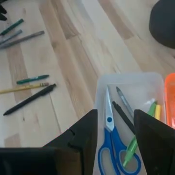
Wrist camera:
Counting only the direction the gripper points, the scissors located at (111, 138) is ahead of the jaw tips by 15.6 cm.
